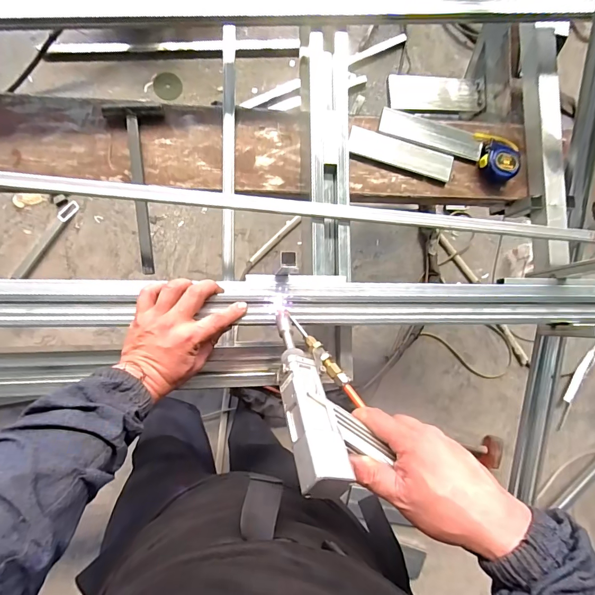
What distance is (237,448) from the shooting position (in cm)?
101.3

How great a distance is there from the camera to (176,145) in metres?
0.637

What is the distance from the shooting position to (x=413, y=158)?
69.4cm

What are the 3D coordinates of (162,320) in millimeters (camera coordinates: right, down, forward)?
(-160, 27, 448)

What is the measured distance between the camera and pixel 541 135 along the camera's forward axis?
2.275 ft

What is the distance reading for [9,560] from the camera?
10.27 inches

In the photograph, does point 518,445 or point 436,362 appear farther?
point 436,362

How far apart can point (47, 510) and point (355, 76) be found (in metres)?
1.511

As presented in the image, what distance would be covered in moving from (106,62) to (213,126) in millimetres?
962

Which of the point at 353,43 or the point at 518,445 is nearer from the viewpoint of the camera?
the point at 518,445

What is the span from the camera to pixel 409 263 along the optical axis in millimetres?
1414

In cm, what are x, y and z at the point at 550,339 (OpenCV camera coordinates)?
(61.2, 10.1, 91.5)

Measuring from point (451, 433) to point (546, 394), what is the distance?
451 mm

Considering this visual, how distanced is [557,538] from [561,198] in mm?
615

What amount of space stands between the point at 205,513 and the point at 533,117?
838mm

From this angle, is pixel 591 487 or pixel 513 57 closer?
pixel 513 57

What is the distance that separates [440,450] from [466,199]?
536 mm

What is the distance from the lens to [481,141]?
701mm

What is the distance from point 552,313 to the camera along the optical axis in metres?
0.574

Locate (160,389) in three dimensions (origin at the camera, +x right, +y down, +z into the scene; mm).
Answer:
(-160, 107, 439)

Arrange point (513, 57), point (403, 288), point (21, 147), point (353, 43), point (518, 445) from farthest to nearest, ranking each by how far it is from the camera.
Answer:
1. point (353, 43)
2. point (518, 445)
3. point (513, 57)
4. point (21, 147)
5. point (403, 288)

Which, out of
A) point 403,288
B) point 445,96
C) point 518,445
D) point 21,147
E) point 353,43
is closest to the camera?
point 403,288

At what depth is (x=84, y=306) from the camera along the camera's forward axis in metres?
0.474
